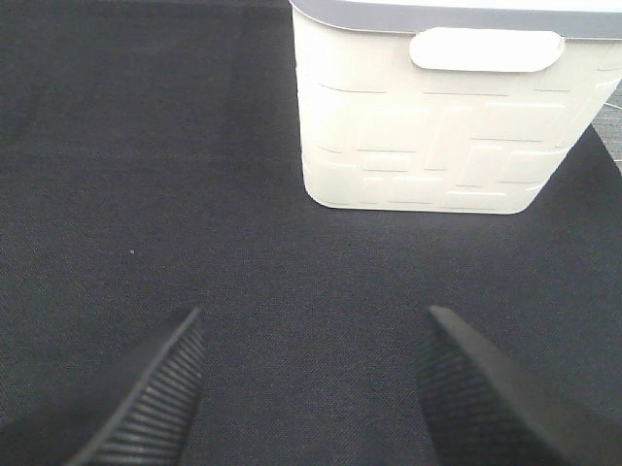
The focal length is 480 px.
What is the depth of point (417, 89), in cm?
32.7
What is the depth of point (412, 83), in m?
0.322
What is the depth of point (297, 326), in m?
0.373
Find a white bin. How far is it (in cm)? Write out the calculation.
Location: (428, 116)
Endpoints: (298, 107), (602, 107)
Size in pixels = 602 - 298 = 304 px
Actual size ≈ 21.0 cm
Depth = focal length × actual size / size in pixels = 480 × 21.0 / 304 = 33.2 cm
